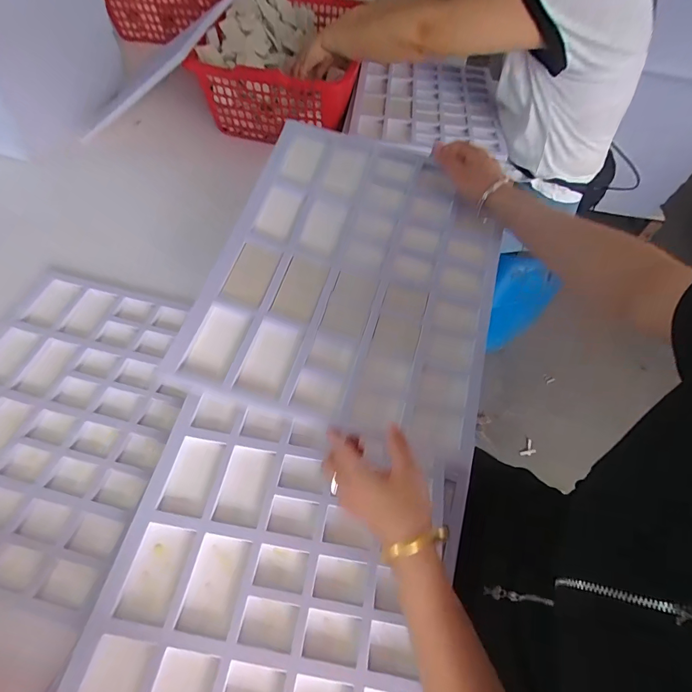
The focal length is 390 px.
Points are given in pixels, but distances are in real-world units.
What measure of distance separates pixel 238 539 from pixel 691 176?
2065mm

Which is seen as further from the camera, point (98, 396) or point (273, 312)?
point (98, 396)

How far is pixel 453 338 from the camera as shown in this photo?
48.2 centimetres

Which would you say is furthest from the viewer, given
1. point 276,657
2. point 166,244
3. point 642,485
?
point 166,244

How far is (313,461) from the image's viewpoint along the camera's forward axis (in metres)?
0.491

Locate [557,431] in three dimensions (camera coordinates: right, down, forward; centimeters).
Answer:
(70.1, 28.5, 130.4)

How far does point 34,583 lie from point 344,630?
340mm

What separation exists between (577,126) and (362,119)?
0.429 m

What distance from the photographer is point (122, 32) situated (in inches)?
43.52

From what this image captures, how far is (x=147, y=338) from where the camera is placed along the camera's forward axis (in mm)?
608

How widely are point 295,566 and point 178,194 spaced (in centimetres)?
104.3

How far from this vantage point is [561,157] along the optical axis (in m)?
0.790

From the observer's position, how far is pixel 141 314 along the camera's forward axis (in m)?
0.632

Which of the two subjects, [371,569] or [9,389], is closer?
[371,569]

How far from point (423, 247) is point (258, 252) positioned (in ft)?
0.731

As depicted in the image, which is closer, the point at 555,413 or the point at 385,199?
the point at 385,199

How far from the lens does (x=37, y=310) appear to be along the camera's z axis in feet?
2.025

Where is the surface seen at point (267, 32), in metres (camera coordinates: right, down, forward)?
(-0.188, -0.752, 0.940)

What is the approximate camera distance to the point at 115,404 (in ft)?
1.805

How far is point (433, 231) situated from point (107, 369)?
1.674 feet

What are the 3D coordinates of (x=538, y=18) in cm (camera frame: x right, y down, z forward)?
(27.7, -47.3, 56.6)

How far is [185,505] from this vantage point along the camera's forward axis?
0.469 metres

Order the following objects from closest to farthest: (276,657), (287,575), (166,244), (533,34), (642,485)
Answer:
(276,657), (287,575), (642,485), (533,34), (166,244)
